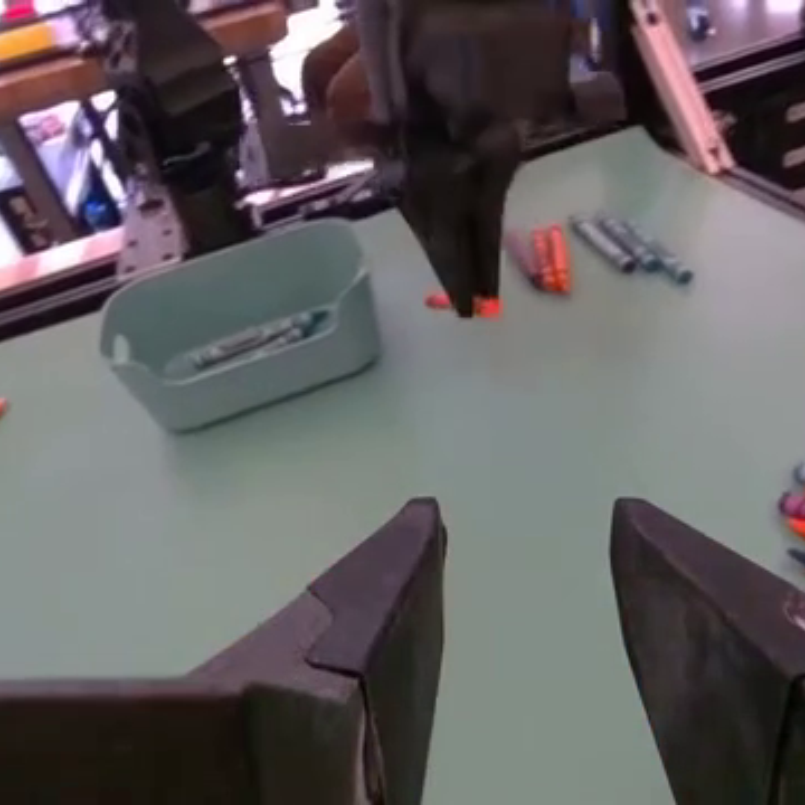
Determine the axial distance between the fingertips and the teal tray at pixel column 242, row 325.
roughly 0.378 meters
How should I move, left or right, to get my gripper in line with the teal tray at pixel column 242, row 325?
left
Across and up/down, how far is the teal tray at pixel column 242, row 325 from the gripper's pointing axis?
left 0.157 meters, then down 0.057 meters
